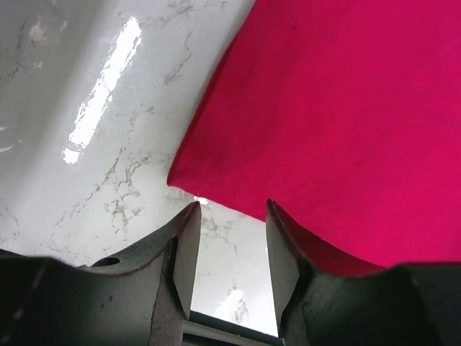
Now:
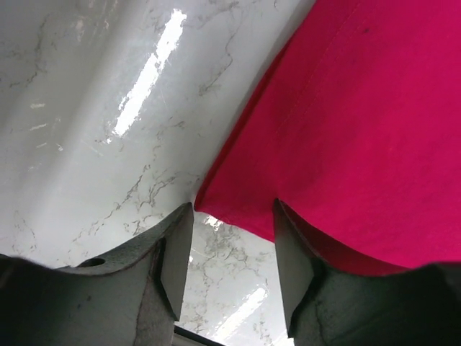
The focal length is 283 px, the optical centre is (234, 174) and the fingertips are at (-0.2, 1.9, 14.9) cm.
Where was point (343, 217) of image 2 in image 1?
[293, 183]
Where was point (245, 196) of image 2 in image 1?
[210, 170]
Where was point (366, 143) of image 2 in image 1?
[304, 118]
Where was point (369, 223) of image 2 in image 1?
[314, 187]
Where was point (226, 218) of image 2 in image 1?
[196, 190]
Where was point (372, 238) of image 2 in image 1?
[318, 201]
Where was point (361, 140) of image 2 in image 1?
[300, 116]
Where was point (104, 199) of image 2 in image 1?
[84, 182]
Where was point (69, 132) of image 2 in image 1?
[50, 123]
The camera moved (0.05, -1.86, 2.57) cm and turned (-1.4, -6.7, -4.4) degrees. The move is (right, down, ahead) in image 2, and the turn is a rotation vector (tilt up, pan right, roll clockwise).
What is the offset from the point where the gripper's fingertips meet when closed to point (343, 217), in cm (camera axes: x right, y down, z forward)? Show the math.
Match in image 1: (293, 183)
Lens distortion: small
With the camera's turn undone = (293, 183) rotated by (1.4, 6.7, 4.4) degrees = (328, 182)
Parallax in y = 182 - 217 = -35 px
Pixels from centre = 182 - 174 = 8 px
Depth = (focal length · move down - pixels from centre · move ahead) / parallax = (283 · (-1.86) - 8 · 2.57) / (-35) = (-526.38 - 20.56) / (-35) = -546.94 / (-35) = 15.6 cm
Right of the camera = (x - centre x) · depth / focal length = (343 - 234) · 15.6 / 283 = 6.0 cm
Down from the camera = (y - centre y) · depth / focal length = (217 - 174) · 15.6 / 283 = 2.4 cm
Offset = (right, down, depth) - fingertips = (6.0, 2.4, 15.6) - (-0.2, 1.9, 14.9) = (6.2, 0.5, 0.7) cm
Between the fingers? no
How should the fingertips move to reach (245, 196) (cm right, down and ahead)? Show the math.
Match in image 1: (210, 170)
Lens distortion: small
With the camera's turn undone = (210, 170) rotated by (1.4, 6.7, 4.4) degrees = (244, 163)
Parallax in y = 163 - 196 = -33 px
Pixels from centre = 163 - 174 = -11 px
Depth = (focal length · move down - pixels from centre · move ahead) / parallax = (283 · (-1.86) - (-11) · 2.57) / (-33) = (-526.38 - (-28.27)) / (-33) = -498.11 / (-33) = 15.1 cm
Right of the camera = (x - centre x) · depth / focal length = (245 - 234) · 15.1 / 283 = 0.6 cm
Down from the camera = (y - centre y) · depth / focal length = (196 - 174) · 15.1 / 283 = 1.2 cm
Offset = (right, down, depth) - fingertips = (0.6, 1.2, 15.1) - (-0.2, 1.9, 14.9) = (0.8, -0.7, 0.2) cm
Between the fingers? maybe
